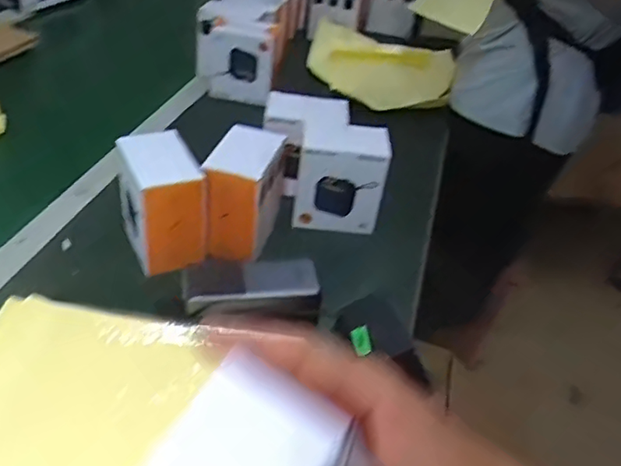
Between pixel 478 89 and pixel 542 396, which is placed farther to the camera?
pixel 542 396

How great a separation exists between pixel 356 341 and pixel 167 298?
7.33 inches

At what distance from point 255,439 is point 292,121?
493mm

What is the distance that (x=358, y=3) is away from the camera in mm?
1108

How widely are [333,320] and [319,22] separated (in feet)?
2.700

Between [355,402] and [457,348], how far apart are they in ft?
5.529

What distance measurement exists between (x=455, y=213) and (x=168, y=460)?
1387mm

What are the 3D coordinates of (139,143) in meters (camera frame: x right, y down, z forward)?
(-0.175, -0.091, 0.594)

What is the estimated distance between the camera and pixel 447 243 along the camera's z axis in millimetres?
1667

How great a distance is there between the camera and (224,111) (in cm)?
97.8

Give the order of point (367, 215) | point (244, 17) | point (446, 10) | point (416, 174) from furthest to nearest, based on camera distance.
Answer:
point (416, 174), point (244, 17), point (446, 10), point (367, 215)

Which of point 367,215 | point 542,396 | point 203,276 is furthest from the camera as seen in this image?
point 542,396

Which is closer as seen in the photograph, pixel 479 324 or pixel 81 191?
pixel 81 191

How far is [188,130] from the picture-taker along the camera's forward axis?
103.5 centimetres

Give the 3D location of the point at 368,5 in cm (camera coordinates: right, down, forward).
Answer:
(12.1, -48.0, 123.5)

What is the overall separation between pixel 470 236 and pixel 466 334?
1.208 ft

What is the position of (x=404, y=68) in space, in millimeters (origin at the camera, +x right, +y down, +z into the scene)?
(183, -318, 1141)

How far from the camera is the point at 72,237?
0.635m

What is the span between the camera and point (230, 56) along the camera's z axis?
885mm

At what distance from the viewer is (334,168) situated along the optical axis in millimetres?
642

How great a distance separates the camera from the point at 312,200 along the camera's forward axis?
0.679 meters

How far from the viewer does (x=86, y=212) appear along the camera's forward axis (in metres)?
0.663

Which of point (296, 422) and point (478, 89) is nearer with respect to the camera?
point (296, 422)
